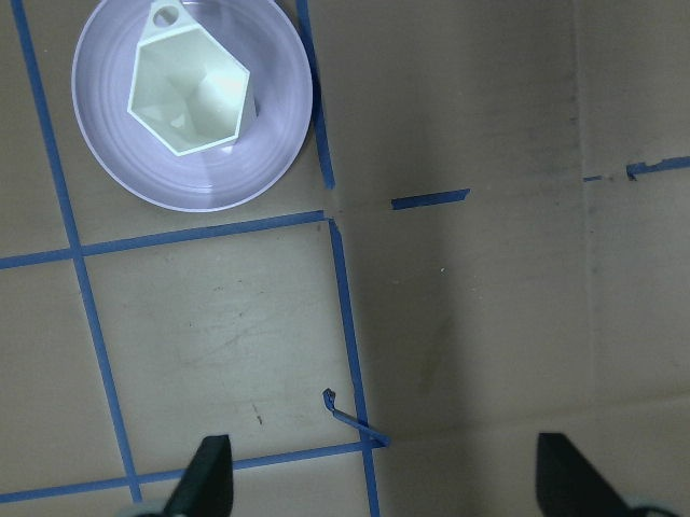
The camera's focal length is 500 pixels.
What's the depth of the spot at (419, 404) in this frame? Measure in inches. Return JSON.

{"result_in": 19.9}

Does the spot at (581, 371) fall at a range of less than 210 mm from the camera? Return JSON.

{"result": false}

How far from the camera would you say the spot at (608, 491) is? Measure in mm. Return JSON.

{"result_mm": 112}

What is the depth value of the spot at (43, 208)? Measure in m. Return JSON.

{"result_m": 0.455}

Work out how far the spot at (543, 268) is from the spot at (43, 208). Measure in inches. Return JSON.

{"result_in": 18.6}

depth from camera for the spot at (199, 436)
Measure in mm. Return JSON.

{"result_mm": 502}

